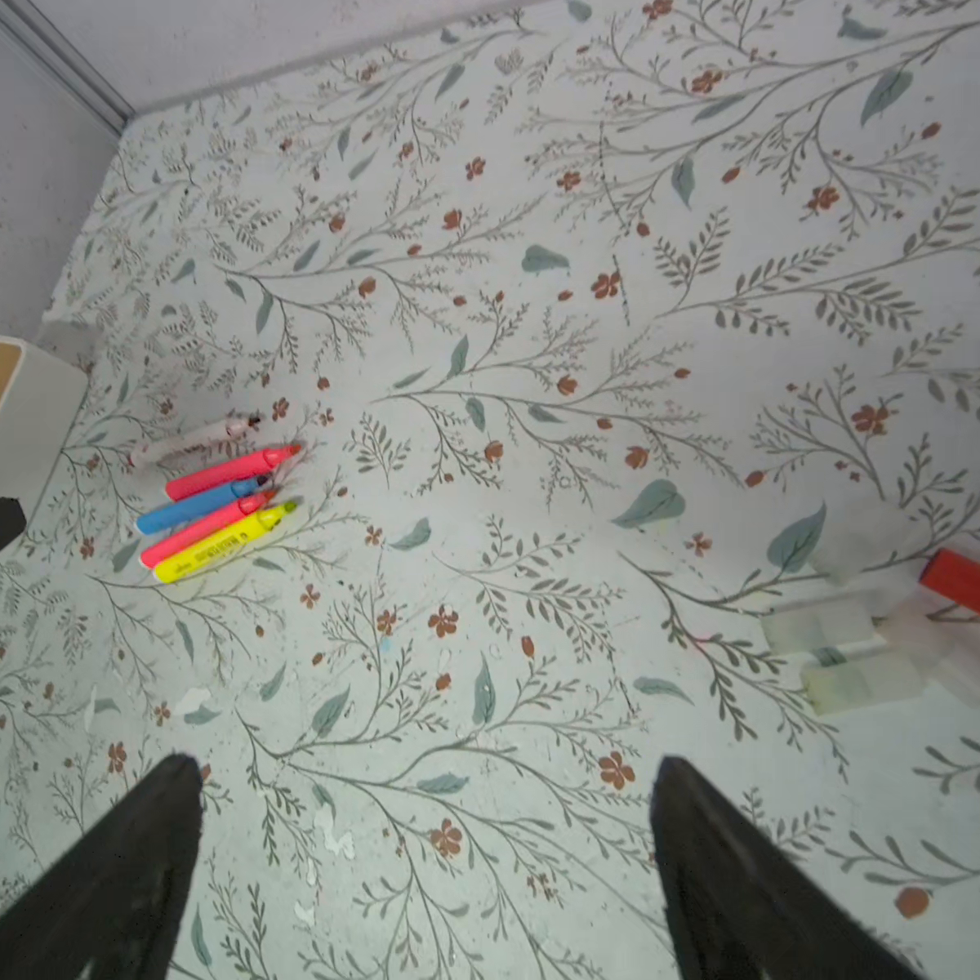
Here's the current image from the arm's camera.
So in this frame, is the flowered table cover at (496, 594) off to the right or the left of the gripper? right
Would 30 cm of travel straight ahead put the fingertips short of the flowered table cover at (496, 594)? no
